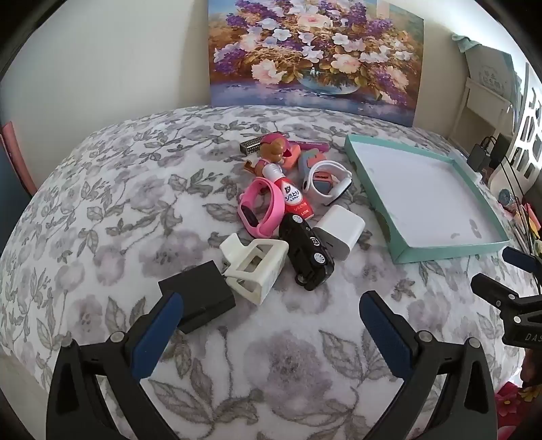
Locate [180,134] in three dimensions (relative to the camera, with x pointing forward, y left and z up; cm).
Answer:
(37.7, 19.0, 20.9)

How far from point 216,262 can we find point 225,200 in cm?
8.7

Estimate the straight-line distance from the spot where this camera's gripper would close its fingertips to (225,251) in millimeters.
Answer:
54

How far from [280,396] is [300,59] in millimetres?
627

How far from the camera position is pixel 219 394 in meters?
0.12

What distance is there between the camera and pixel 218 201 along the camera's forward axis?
0.805 ft

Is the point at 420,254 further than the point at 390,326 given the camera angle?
Yes

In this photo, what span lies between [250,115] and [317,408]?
520mm

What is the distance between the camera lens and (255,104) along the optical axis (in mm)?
479

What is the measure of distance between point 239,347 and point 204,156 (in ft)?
0.93

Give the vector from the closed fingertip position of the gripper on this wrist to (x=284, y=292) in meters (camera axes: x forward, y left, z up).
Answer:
(0.047, -0.013, -0.018)

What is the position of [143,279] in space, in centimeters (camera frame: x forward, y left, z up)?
(17.8, 12.8, -4.7)

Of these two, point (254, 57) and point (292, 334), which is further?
point (254, 57)

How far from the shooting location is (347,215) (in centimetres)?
20.1

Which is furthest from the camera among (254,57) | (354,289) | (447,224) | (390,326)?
(254,57)

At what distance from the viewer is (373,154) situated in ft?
1.07

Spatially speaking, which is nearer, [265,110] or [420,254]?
[420,254]

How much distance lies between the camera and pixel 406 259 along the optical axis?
184mm

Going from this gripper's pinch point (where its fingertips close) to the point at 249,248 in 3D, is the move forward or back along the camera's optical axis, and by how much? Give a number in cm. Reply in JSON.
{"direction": "forward", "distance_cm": 4.9}

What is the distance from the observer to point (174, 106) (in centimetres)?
51.9

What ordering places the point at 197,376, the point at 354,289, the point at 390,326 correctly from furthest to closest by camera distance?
the point at 354,289, the point at 197,376, the point at 390,326

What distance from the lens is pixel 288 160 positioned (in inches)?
10.70

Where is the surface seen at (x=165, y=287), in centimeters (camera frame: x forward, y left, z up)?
(14.7, 8.3, -4.4)

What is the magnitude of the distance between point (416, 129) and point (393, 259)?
1.887 feet

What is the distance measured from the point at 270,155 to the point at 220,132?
0.20 metres

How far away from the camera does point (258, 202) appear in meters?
0.25

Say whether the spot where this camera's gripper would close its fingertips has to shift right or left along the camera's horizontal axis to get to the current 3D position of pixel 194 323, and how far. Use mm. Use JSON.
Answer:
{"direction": "left", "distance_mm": 58}
